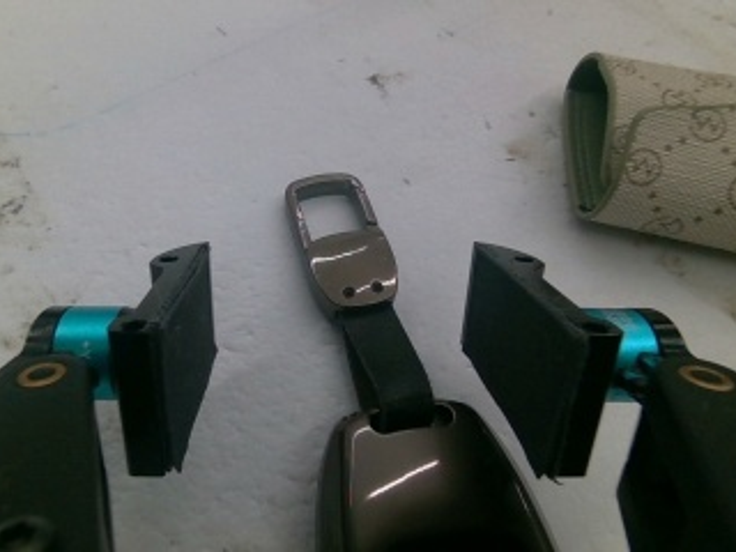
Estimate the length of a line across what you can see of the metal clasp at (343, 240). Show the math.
True size ≈ 2.0 cm
Edge pixels: (307, 254), (378, 227)
Size in the image = √((378 - 307)² + (254 - 227)²) = 76 px
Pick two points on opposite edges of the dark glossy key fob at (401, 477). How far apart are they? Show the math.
True size ≈ 3.2 cm
Edge pixels: (323, 477), (518, 477)
Size in the image = 518 - 323 = 195 px
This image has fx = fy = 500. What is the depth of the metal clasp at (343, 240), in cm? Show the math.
Depth = focal length · true size / size in the image = 500 · 2.0 / 76 = 13.2 cm
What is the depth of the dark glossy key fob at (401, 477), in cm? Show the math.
Depth = focal length · true size / size in the image = 500 · 3.2 / 195 = 8.2 cm
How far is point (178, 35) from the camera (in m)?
0.174
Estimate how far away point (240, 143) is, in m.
0.148
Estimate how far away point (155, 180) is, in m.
0.139
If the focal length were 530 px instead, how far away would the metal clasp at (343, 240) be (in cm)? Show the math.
Depth = focal length · true size / size in the image = 530 · 2.0 / 76 = 13.9 cm
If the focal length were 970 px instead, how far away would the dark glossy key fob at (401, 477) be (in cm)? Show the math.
Depth = focal length · true size / size in the image = 970 · 3.2 / 195 = 15.9 cm
